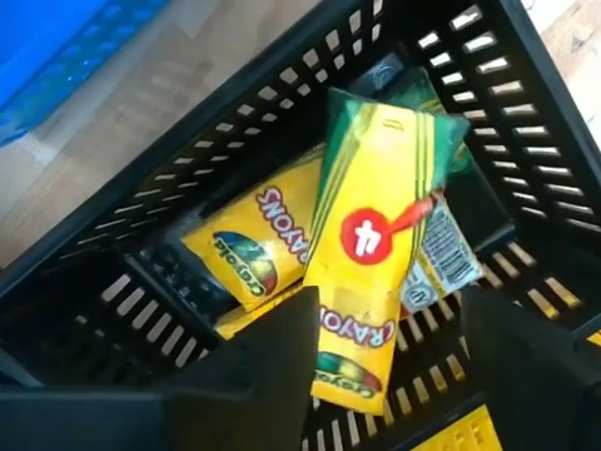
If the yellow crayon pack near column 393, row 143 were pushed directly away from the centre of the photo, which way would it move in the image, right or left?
Right
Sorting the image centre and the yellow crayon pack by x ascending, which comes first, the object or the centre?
The centre
